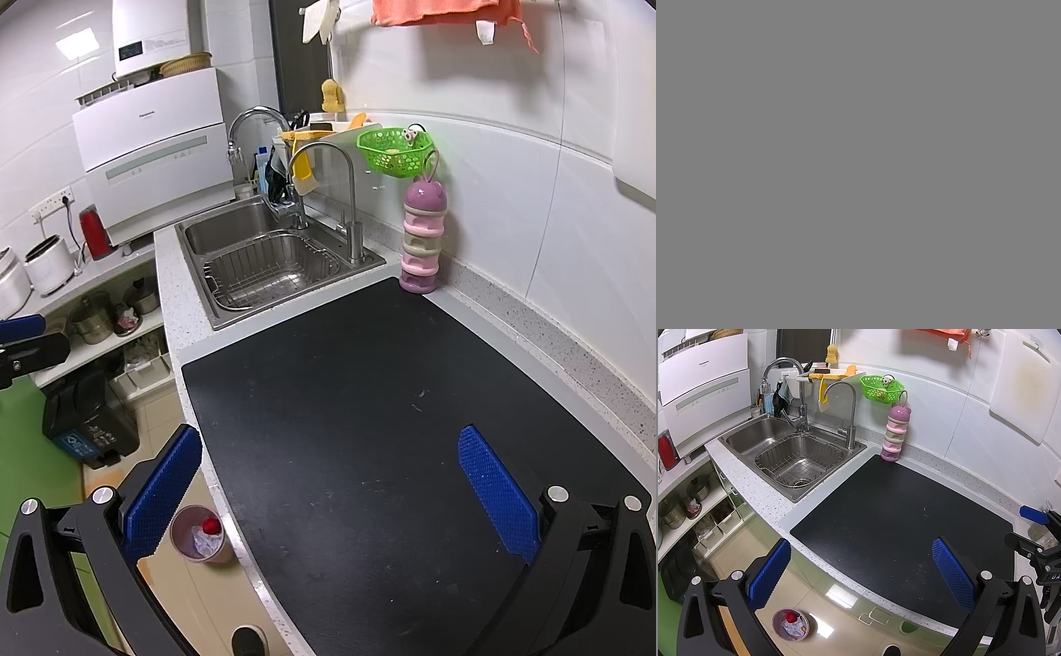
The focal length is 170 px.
Estimate the camera's range to the small pink waste bin located at (790,624). Report lengths in inches. 28.6 inches
What's the range from the camera to the stacked pink container located at (895,434)? Report lengths in inches. 22.3 inches
Which one is more in the foreground, the black mat located at (902,523) or the steel sink located at (794,451)? The black mat
How far away does the surface at (804,462) sit from the point where this was shot? Report lengths in inches. 31.6 inches
How far is the surface at (894,594) from me, looking through this camera? Report lengths in inches. 12.1 inches
Roughly how far is the steel sink located at (794,451) from the stacked pink container located at (895,434) in the actual scene? Report lengths in inches. 19.0 inches
Find how much deeper the surface at (816,447) is than the surface at (974,513) in this image. Report lengths in inches. 9.5 inches
